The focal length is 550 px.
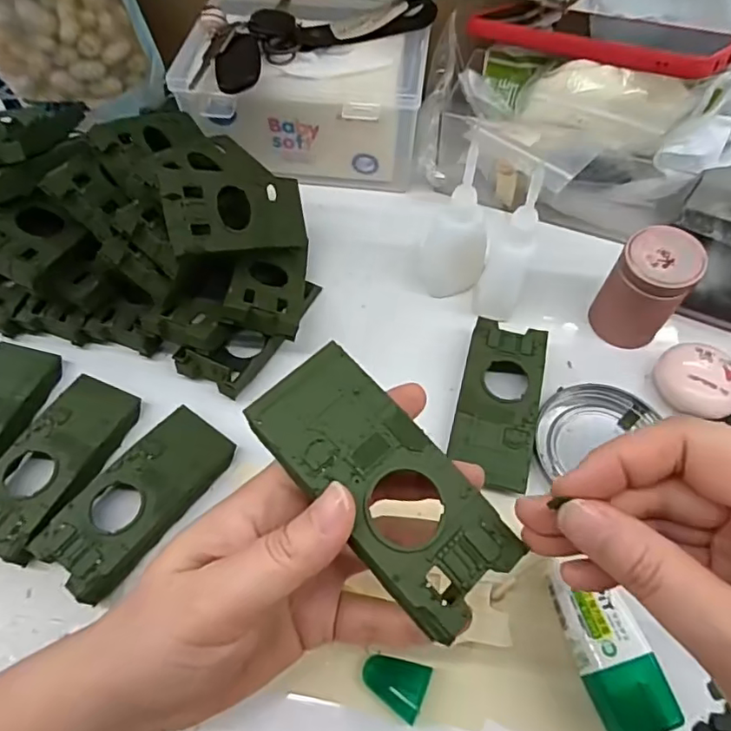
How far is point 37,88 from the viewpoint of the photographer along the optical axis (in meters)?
0.43

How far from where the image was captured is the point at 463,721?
0.26 meters

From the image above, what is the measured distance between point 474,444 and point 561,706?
12.9 cm

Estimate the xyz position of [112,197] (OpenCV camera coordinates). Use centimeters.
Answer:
(-15.1, -10.0, 32.3)

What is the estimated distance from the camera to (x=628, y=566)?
16.2cm

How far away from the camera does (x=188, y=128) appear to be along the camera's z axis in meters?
0.38

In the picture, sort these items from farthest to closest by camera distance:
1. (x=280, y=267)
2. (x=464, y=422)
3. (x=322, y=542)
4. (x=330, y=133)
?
1. (x=330, y=133)
2. (x=280, y=267)
3. (x=464, y=422)
4. (x=322, y=542)

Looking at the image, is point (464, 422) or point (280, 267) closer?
point (464, 422)

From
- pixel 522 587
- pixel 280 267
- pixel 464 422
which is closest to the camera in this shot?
pixel 522 587

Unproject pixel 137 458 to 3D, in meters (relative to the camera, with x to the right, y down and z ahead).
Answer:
(-0.127, 0.052, 0.307)

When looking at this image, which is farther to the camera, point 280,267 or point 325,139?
point 325,139

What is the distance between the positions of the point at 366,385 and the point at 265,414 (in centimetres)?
4.0

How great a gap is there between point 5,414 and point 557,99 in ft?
1.28

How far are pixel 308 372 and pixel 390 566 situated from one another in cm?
7.5

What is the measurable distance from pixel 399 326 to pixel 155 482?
0.18 metres

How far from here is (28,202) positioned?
333mm

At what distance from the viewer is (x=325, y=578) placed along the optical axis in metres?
0.22

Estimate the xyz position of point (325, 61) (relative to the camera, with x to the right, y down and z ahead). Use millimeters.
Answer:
(-29, -220, 391)

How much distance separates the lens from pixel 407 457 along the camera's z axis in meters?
0.20

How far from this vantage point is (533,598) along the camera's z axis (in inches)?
11.15

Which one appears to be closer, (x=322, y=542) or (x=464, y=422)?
(x=322, y=542)

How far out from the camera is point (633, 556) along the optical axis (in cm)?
16.2

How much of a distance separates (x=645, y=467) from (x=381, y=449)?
86 mm
